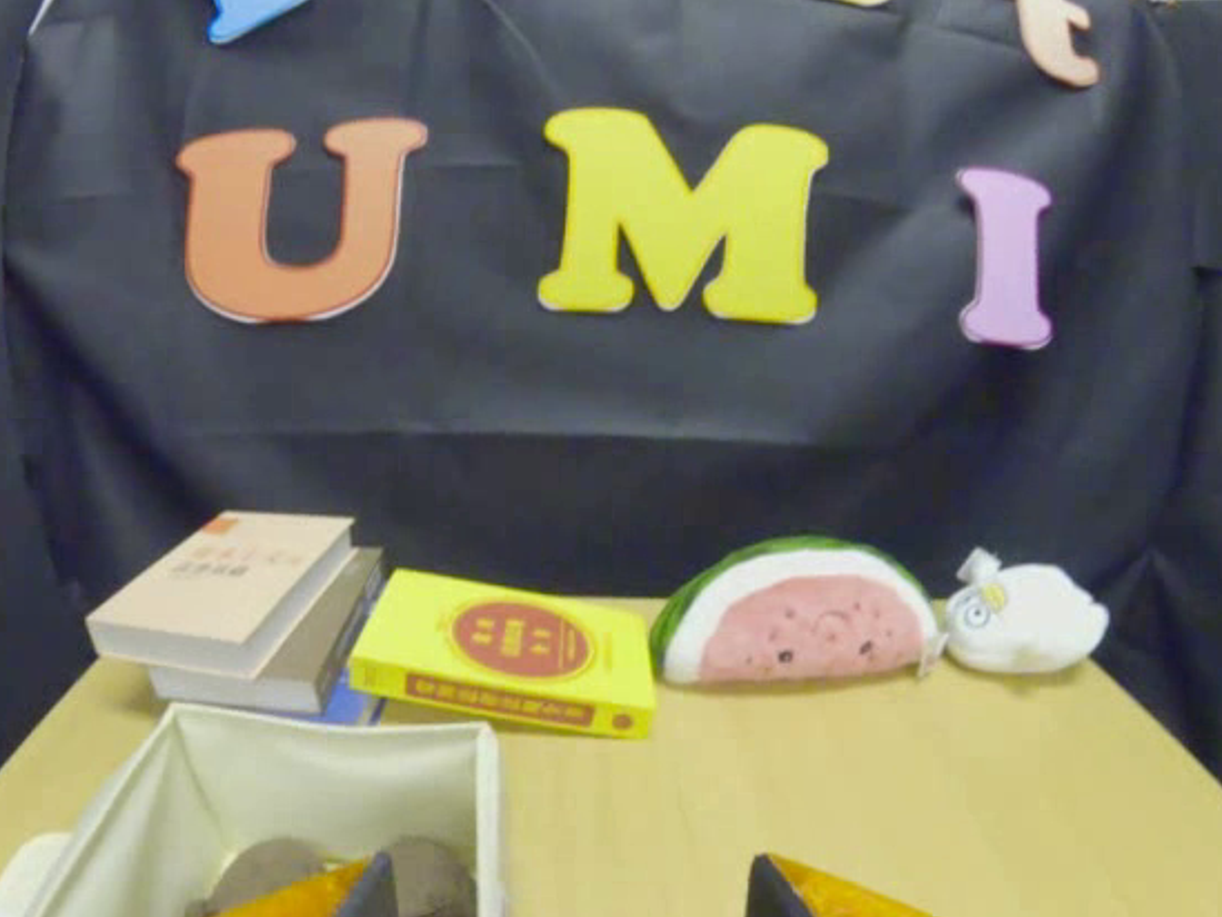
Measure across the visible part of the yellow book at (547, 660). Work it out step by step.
Actual span ≈ 26.6 cm
Opposite edges: (364, 628), (653, 680)
Span in the image = √((653 − 364)² + (680 − 628)²) = 294 px
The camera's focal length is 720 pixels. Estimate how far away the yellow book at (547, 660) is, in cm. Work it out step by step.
Depth = focal length × actual span ÷ span in the image = 720 × 26.6 ÷ 294 = 65.1 cm
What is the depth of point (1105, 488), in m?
0.970
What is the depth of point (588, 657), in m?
0.655
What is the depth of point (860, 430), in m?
0.932
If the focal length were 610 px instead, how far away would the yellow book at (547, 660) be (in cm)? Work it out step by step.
Depth = focal length × actual span ÷ span in the image = 610 × 26.6 ÷ 294 = 55.2 cm
